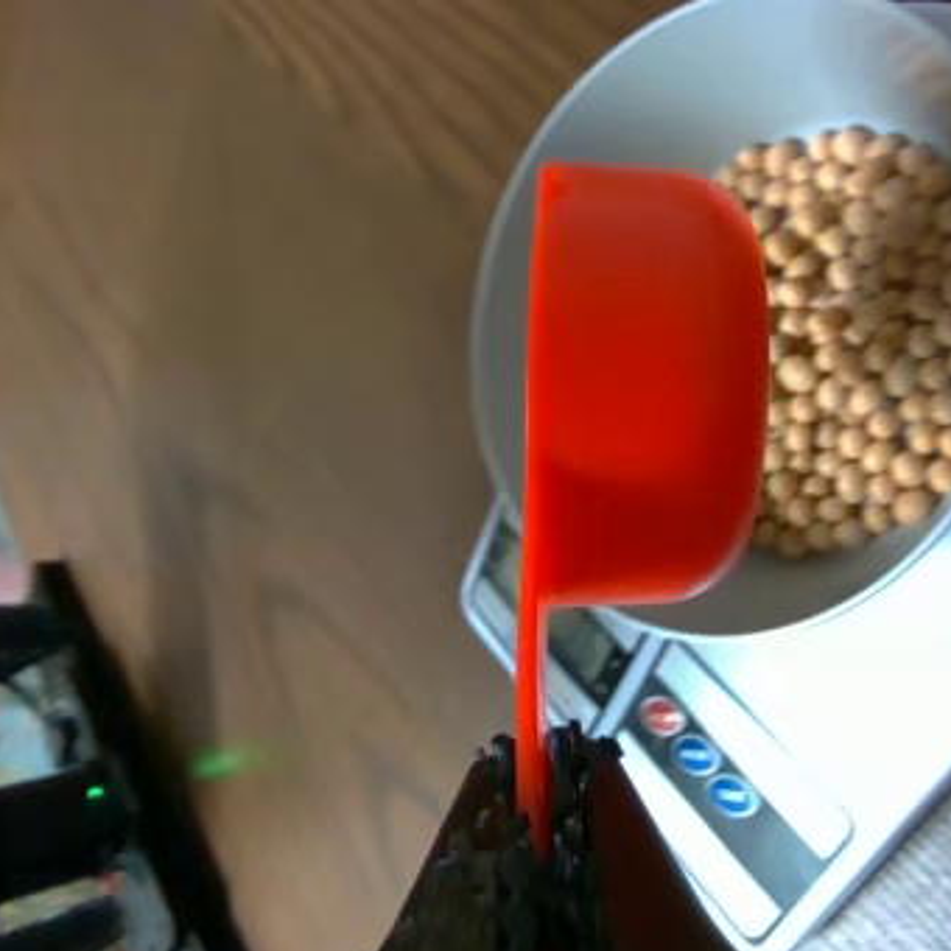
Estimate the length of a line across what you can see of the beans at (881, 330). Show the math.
True size ≈ 8.1 cm
Edge pixels: (863, 126), (900, 530)
Apparent size = √((900 - 863)² + (530 - 126)²) = 406 px
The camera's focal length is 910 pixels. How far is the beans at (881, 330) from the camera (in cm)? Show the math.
Depth = focal length × true size / apparent size = 910 × 8.1 / 406 = 18.2 cm
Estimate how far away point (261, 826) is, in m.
0.452
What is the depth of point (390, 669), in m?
0.374
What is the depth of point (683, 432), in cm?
10.0
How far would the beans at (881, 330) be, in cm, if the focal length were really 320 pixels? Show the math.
Depth = focal length × true size / apparent size = 320 × 8.1 / 406 = 6.4 cm
